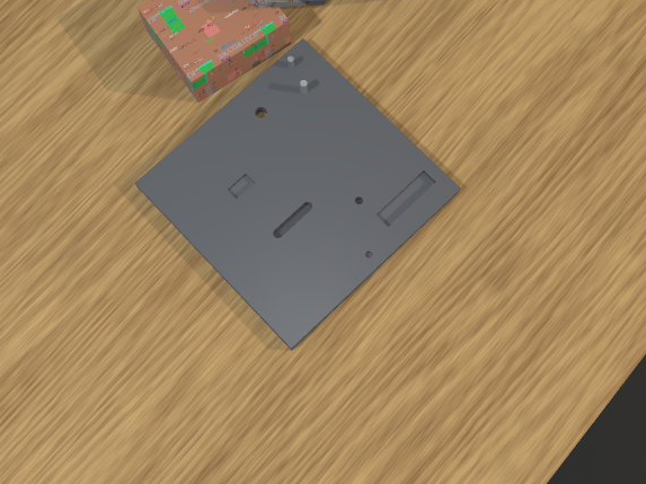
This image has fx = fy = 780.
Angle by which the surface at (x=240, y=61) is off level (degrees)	90°
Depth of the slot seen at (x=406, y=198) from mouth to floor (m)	0.004 metres
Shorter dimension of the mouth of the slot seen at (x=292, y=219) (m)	0.007 metres
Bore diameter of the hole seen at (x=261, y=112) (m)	0.009 metres
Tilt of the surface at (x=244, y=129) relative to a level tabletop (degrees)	0°
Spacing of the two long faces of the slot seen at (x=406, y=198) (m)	0.013 metres
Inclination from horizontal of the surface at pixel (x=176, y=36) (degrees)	0°
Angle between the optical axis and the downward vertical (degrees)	15°
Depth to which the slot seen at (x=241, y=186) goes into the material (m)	0.003 metres
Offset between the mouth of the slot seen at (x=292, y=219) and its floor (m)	0.007 metres
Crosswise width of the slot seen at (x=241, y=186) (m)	0.010 metres
